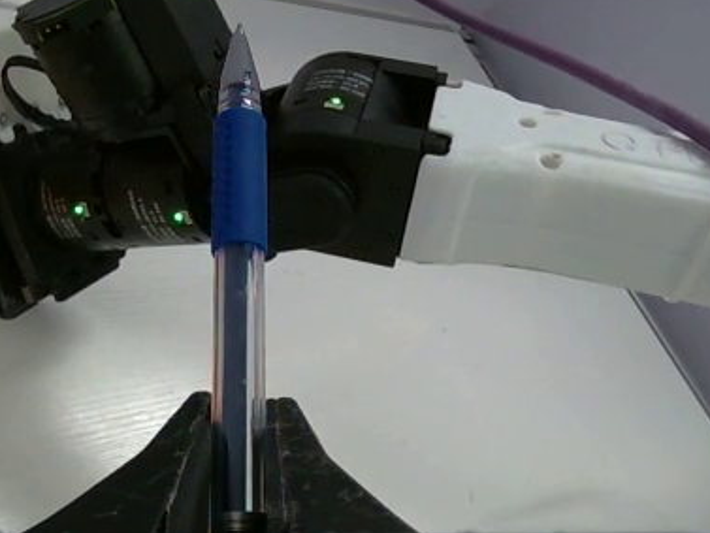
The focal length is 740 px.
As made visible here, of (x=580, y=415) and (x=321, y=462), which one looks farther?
(x=580, y=415)

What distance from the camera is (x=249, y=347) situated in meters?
0.12

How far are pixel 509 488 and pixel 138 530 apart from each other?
1.752 ft

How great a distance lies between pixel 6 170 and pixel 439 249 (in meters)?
0.20

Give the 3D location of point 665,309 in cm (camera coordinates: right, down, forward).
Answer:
(35.3, 5.1, 88.2)

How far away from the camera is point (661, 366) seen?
0.79 meters

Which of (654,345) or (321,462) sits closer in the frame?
(321,462)

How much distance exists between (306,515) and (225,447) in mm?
35

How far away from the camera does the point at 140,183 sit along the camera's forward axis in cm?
30.9

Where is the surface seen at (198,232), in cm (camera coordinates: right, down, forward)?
(-6.6, -1.4, 31.0)

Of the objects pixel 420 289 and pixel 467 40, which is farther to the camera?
pixel 467 40

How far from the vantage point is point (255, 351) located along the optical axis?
0.12 metres

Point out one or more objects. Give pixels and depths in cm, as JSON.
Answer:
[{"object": "blue pen", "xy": [240, 187], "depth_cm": 13.5}]

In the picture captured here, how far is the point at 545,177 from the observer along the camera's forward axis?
0.28m

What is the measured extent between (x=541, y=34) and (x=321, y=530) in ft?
3.26

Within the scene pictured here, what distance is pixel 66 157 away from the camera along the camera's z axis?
1.089ft

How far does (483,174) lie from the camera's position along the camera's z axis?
0.28m

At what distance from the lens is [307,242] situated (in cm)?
28.1
